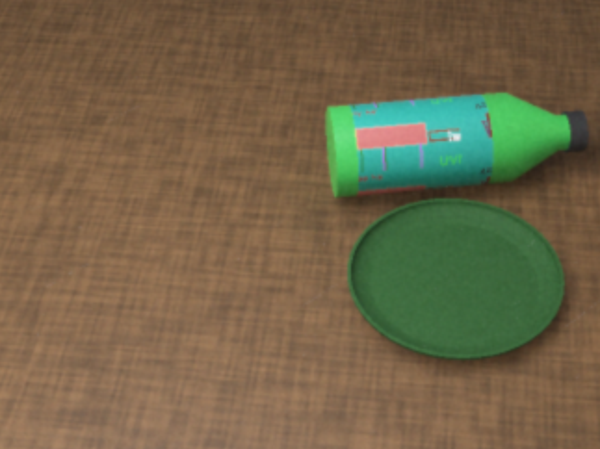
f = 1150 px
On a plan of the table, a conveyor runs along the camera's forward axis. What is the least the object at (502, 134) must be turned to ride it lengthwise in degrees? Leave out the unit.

85

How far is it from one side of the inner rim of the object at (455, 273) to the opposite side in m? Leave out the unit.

0.14

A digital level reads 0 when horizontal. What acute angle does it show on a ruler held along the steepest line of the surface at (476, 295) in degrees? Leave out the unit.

0

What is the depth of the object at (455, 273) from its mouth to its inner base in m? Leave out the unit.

0.01

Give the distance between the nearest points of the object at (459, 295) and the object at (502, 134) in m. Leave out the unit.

0.01

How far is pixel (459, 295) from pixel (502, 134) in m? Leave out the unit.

0.12

